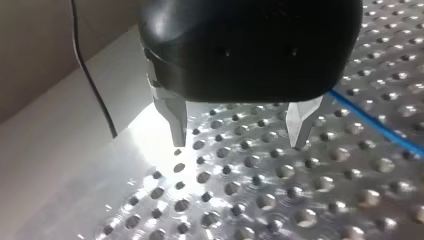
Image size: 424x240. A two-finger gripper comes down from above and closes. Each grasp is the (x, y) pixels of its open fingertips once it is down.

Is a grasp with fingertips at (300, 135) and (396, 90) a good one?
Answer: Yes

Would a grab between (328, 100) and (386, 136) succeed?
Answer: Yes

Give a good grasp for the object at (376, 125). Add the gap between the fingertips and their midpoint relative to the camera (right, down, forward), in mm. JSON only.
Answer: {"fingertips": [[317, 101], [405, 135]], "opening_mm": 52, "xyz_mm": [76, -7, 165]}

